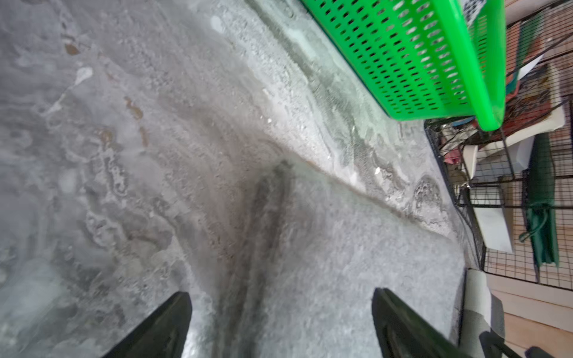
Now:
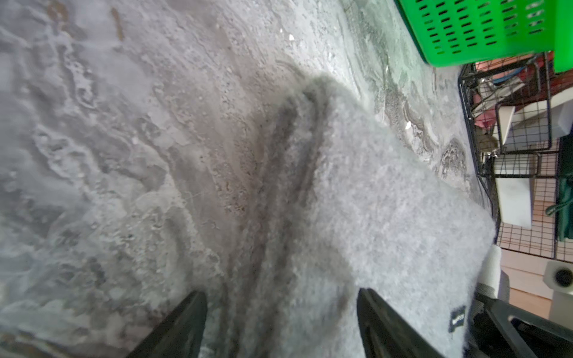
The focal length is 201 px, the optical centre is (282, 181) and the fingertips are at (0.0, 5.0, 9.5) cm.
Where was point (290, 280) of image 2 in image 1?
[263, 318]
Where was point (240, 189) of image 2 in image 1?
[229, 242]
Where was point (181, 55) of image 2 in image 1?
[186, 148]
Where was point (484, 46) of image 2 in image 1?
[430, 110]
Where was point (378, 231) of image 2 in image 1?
[339, 273]
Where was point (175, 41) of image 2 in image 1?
[182, 140]
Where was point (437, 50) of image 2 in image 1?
[395, 110]
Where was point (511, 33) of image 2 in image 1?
[447, 103]
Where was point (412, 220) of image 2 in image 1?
[371, 260]
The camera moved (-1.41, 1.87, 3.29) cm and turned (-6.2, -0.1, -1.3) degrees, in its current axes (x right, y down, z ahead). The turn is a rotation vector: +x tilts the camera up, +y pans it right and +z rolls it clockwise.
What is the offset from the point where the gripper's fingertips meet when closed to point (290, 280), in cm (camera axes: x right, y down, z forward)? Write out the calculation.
Match in image 1: (263, 318)
Lens distortion: small
Corrected for the turn = (263, 318) rotated by (6.2, 0.1, 1.3) degrees = (262, 288)
Parallax in x = 262 - 290 = -28 px
Pixels from centre = 262 - 282 = -20 px
Depth = (focal length * move right - pixels from centre * move ahead) / parallax = (201 * (-1.41) - (-20) * 3.29) / (-28) = (-283.41 - (-65.8)) / (-28) = -217.61 / (-28) = 7.8 cm
Right of the camera: about 0.3 cm
Down from the camera: about 3.5 cm
From the fingertips = (right, down, depth) - fingertips = (0.3, 3.5, 7.8) - (0.0, 5.0, 9.5) = (0.3, -1.5, -1.7) cm
Between the fingers? no
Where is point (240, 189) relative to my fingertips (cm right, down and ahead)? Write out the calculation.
Match in image 1: (229, 242)
Lens distortion: small, but non-square pixels can throw off triangulation
Depth: about 10.6 cm
Right of the camera = (x - centre x) * depth / focal length = (240 - 282) * 10.6 / 201 = -2.2 cm
Down from the camera = (y - centre y) * depth / focal length = (189 - 181) * 10.6 / 201 = 0.4 cm
From the fingertips = (right, down, depth) - fingertips = (-2.2, 0.4, 10.6) - (0.0, 5.0, 9.5) = (-2.2, -4.6, 1.1) cm
Between the fingers? no
